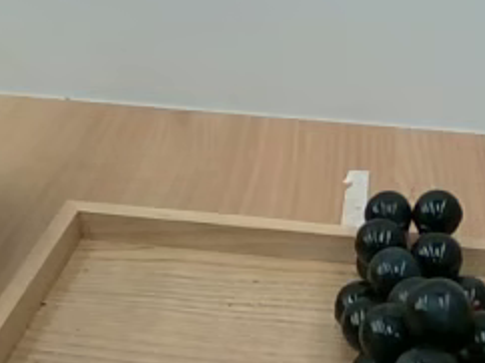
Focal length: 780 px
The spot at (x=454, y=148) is 0.0 centimeters above the table.
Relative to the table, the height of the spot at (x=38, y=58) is 2.5 centimeters.
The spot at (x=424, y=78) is 3.2 centimeters above the table.
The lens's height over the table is 22.0 centimeters.
